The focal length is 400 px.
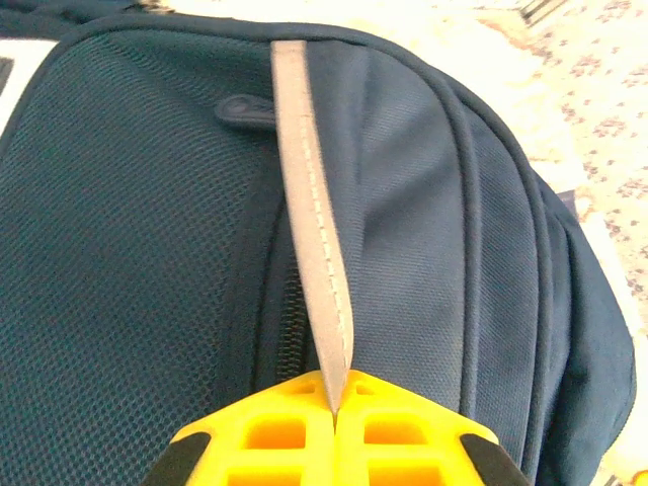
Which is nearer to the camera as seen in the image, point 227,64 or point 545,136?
point 227,64

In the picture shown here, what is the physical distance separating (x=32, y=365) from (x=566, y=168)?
75.2 centimetres

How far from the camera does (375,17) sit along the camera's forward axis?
0.51 m

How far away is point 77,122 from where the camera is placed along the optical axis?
12.3cm

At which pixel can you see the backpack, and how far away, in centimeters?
(132, 253), 11.0 centimeters

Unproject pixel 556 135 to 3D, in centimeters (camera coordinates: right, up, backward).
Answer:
(39.4, 18.1, -66.1)

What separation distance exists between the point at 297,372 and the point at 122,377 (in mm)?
46

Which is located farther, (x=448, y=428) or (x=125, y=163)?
(x=125, y=163)

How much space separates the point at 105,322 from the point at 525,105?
0.70 meters

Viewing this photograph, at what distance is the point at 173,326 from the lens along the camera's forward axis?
0.346ft

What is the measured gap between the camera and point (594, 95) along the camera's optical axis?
0.70 metres

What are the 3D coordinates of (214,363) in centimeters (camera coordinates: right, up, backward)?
(-2.8, -3.2, -10.4)

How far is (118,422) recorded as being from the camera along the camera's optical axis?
0.10m

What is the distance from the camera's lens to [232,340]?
0.342ft

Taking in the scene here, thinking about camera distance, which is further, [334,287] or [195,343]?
[195,343]

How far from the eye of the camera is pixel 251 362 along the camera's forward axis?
10.2 centimetres

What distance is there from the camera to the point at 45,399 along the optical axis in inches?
4.01

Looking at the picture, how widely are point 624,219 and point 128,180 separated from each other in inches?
33.48
